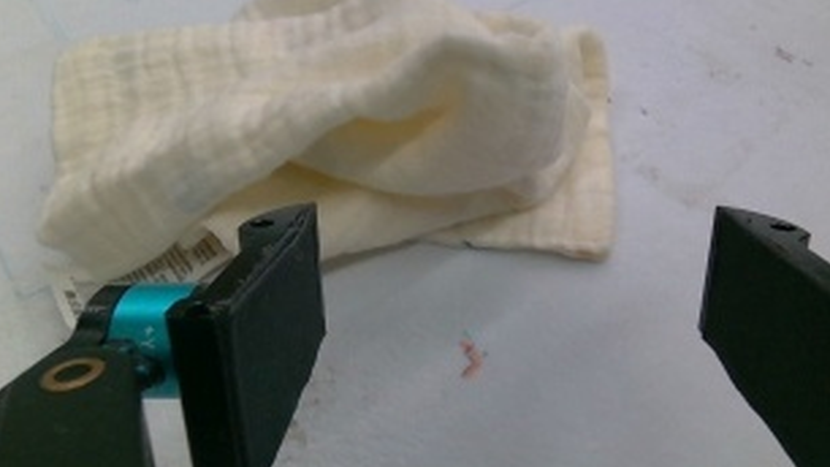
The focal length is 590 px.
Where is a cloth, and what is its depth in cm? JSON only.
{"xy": [394, 107], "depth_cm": 14.4}
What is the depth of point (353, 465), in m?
0.145
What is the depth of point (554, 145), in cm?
15.7
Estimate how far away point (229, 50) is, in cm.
18.2
